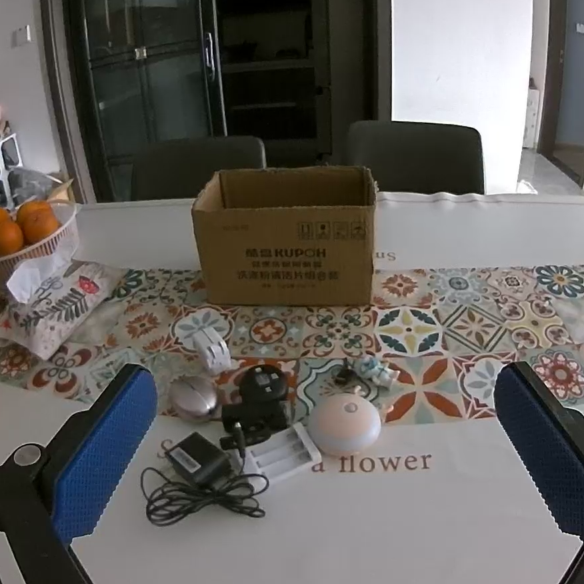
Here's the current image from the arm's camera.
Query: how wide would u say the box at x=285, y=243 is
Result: About 9.3 inches across.
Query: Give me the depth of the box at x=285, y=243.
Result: Close to 20.6 inches.
